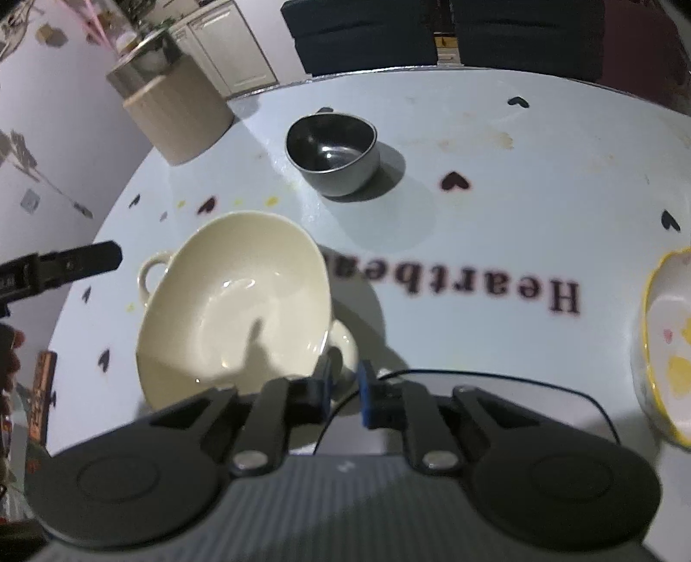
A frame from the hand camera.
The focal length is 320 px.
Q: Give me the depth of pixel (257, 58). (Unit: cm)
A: 171.5 cm
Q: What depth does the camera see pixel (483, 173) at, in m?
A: 0.274 m
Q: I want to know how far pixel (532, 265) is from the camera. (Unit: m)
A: 0.224 m
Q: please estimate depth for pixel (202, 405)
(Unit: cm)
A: 8.0 cm
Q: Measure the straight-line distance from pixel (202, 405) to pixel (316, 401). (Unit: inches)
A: 1.3 in
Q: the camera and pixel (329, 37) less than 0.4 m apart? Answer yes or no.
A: No
